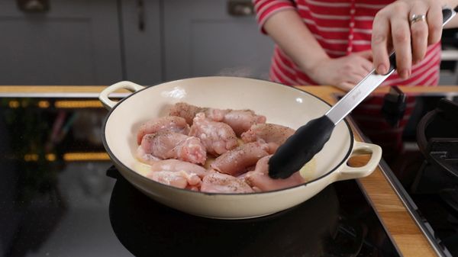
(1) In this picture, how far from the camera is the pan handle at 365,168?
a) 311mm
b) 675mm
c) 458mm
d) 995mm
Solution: b)
